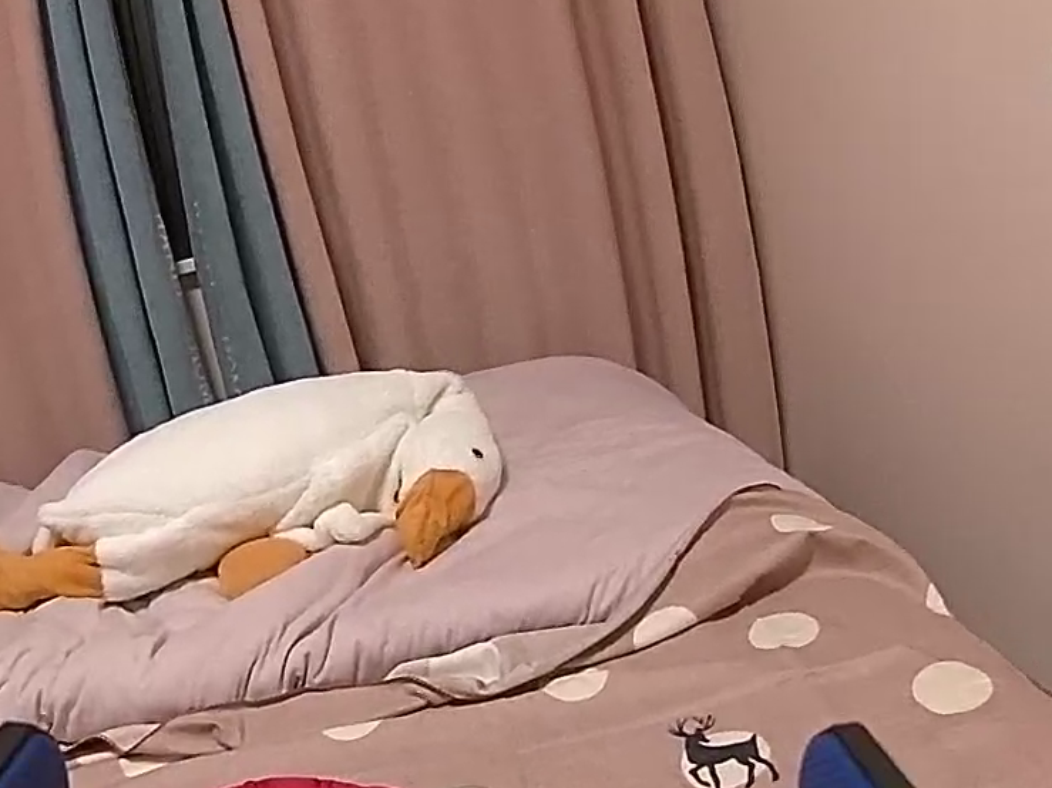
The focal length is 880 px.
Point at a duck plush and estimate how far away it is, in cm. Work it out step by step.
Location: (261, 480)
Edge pixels: (39, 527), (499, 448)
Span in the image = √((499 - 39)² + (527 - 448)²) = 467 px
Real span ≈ 56.2 cm
Distance from the camera = focal length × real span / span in the image = 880 × 56.2 / 467 = 105.9 cm
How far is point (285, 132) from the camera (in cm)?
140.9
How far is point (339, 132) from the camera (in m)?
1.43
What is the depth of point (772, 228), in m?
1.52
